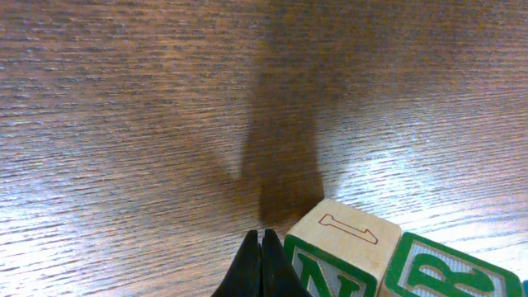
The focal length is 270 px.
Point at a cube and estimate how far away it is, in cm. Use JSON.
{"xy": [341, 240], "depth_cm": 8.4}
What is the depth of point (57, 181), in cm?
8.0
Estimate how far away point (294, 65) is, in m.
0.087
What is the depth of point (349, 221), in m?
0.092
